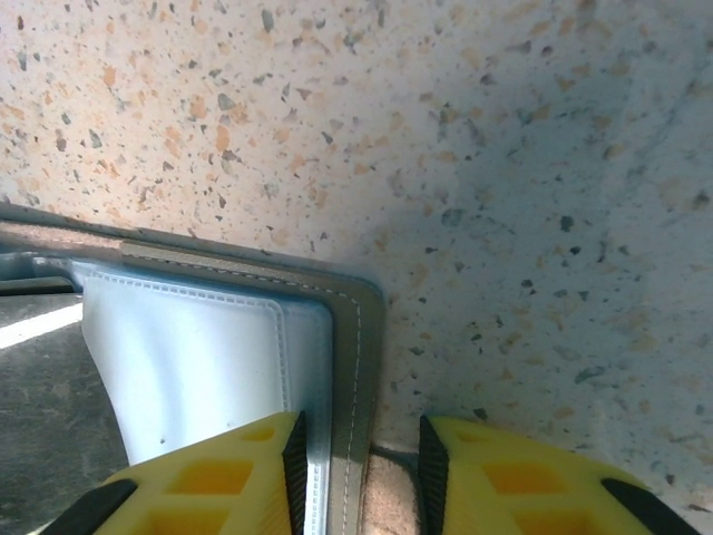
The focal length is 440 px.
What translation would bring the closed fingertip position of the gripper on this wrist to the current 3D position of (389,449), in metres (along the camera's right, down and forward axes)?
(0.005, 0.004, 0.003)

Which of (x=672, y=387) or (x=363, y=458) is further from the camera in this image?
(x=363, y=458)

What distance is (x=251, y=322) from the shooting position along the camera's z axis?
8.9 centimetres

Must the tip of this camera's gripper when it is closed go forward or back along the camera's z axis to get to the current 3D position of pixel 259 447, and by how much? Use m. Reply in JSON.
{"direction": "back", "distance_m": 0.019}

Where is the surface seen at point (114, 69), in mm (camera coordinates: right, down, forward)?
(-47, -39, 83)

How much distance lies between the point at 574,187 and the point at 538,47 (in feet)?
0.069

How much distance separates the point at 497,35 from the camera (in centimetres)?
6.2

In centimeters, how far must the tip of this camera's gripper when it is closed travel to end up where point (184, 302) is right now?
4.8

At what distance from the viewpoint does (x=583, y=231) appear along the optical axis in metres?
0.068

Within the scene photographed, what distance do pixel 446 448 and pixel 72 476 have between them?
0.348ft

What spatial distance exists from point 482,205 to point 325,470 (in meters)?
0.068

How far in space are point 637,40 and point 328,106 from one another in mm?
45

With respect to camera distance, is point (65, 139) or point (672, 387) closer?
point (672, 387)

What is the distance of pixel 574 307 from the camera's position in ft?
0.239

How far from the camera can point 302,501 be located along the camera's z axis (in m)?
0.086

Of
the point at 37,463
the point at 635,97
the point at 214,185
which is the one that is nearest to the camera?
the point at 635,97

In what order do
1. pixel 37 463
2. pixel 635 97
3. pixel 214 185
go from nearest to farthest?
pixel 635 97 → pixel 214 185 → pixel 37 463

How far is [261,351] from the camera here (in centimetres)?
9.1

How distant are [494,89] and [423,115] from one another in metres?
0.011

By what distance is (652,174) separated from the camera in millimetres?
63

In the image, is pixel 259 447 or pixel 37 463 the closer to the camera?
pixel 259 447

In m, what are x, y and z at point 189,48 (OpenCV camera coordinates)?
(-0.030, -0.040, 0.077)

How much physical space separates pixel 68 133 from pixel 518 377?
0.342 ft

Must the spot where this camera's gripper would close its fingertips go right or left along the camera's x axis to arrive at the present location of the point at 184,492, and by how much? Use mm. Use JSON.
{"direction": "left", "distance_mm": 27}

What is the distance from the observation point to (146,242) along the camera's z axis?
0.096 metres

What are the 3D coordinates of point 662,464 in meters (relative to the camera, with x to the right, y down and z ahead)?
(0.055, 0.035, 0.078)

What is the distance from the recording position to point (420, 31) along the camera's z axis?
65 millimetres
